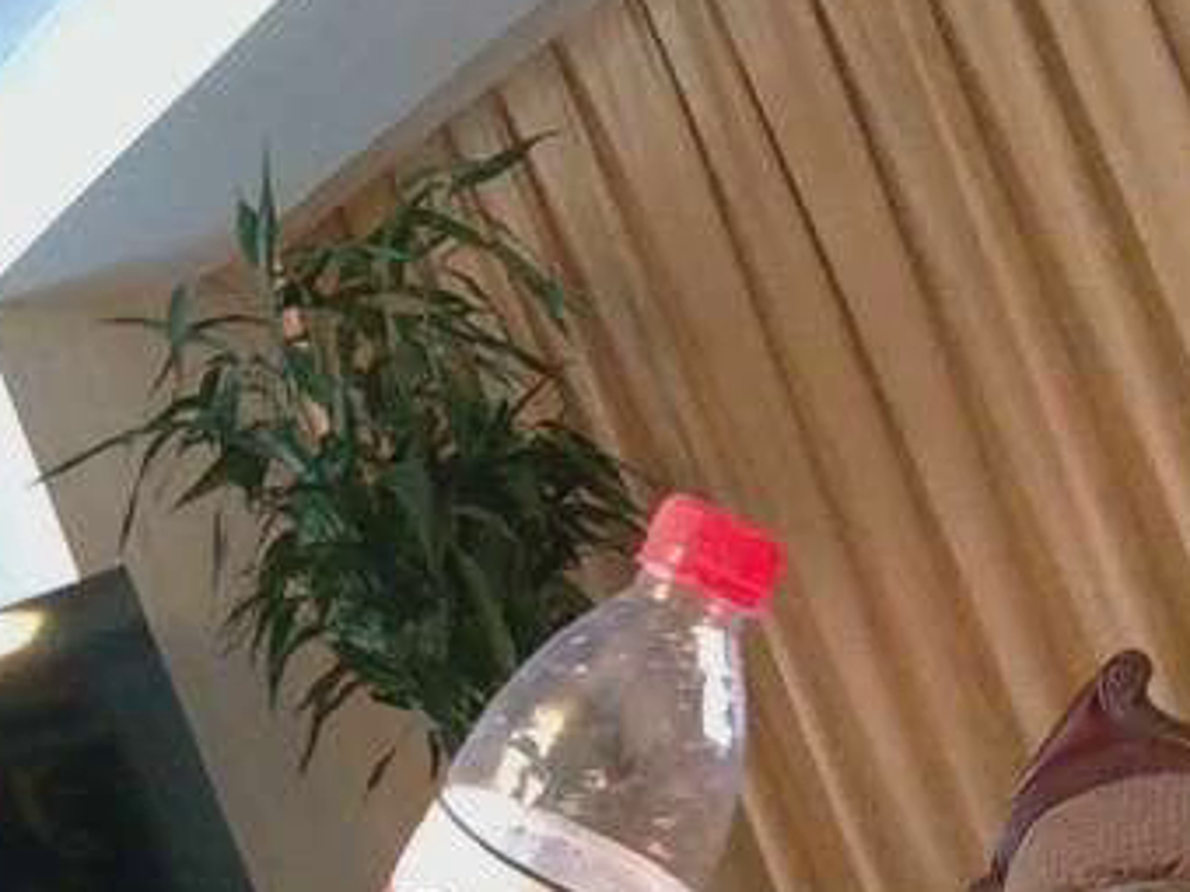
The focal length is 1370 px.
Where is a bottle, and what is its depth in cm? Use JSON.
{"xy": [596, 802], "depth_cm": 30.4}
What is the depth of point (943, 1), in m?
2.341
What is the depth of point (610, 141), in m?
2.758
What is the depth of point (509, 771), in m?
0.309
